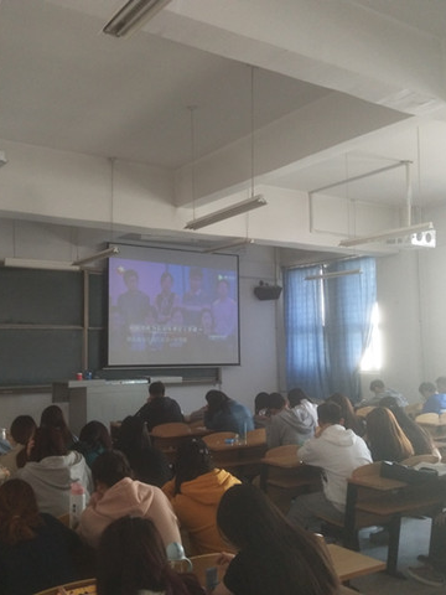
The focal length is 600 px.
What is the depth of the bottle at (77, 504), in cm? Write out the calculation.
Edge pixels: (76, 480), (75, 528)
Real size ~ 24.6 cm
Apparent size = sqrt((76 - 75)**2 + (528 - 480)**2) = 48 px
Depth = focal length * real size / apparent size = 600 * 24.6 / 48 = 307.5 cm
